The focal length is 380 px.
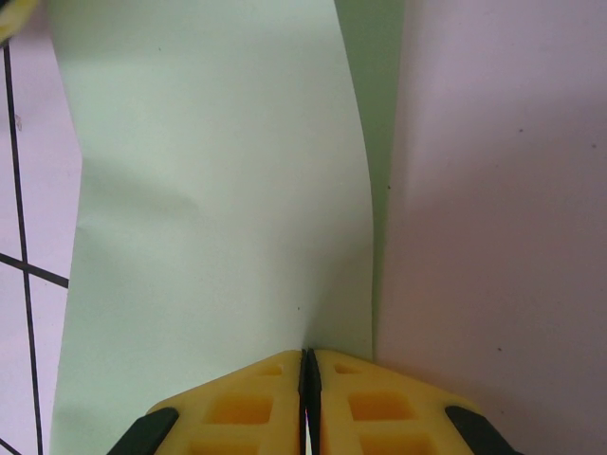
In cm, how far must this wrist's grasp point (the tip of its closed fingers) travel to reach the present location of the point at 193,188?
5.6

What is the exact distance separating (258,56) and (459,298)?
0.068 m

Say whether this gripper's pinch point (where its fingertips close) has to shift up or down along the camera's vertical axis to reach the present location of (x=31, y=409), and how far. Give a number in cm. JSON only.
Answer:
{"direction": "down", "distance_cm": 4.6}

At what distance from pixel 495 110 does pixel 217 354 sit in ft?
0.300

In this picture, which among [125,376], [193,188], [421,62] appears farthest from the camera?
[125,376]

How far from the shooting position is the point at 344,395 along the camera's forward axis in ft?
0.224

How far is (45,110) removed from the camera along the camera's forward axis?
12.5 cm

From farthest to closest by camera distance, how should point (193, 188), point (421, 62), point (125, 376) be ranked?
point (125, 376), point (193, 188), point (421, 62)

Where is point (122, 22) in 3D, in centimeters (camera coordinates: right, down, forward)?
(-5.0, -5.8, 10.3)

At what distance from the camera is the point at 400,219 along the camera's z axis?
7.7 centimetres

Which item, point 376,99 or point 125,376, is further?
point 125,376

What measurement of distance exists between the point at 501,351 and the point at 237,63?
3.33 inches

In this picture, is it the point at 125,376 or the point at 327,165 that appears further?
the point at 125,376

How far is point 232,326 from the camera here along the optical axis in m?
0.103

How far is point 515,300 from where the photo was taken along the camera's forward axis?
0.228ft

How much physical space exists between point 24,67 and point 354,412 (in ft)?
0.490

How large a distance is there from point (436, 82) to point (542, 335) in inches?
1.99

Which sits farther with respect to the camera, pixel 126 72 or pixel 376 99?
pixel 126 72

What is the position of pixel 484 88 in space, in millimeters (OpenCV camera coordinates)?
(32, -25, 66)

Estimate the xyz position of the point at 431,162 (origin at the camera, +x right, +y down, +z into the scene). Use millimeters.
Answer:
(25, -13, 72)

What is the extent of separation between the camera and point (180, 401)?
0.066 metres

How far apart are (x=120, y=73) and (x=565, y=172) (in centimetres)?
11.2

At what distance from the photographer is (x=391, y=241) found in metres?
0.079

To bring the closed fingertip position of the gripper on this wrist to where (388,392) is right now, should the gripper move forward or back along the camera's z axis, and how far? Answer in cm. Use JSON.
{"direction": "back", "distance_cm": 2.4}

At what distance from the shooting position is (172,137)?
0.101 m

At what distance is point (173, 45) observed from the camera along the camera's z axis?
9.6 centimetres

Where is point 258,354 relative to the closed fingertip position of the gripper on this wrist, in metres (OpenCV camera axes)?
(-0.014, -0.001, 0.007)
